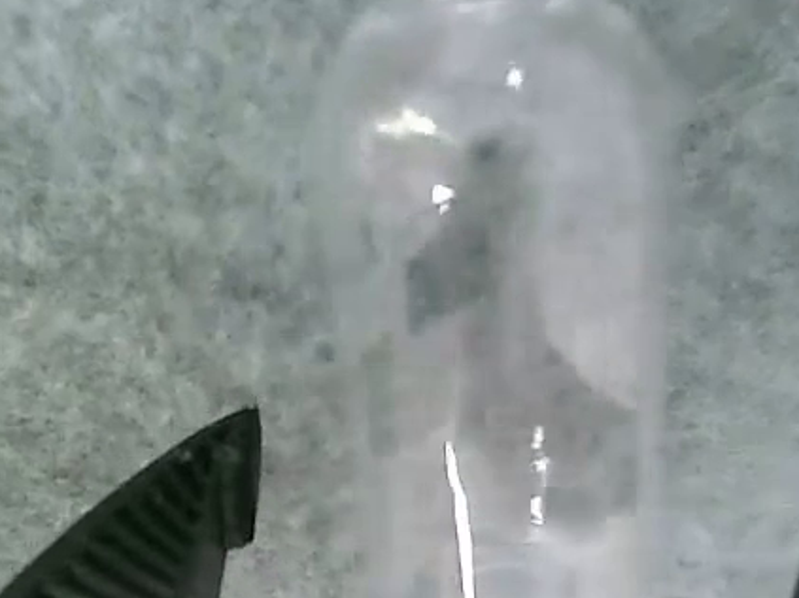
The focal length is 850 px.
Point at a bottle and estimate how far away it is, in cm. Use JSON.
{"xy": [495, 121], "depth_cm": 11.6}
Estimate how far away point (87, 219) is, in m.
0.122
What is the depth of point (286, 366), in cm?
13.3
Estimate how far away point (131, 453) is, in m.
0.139
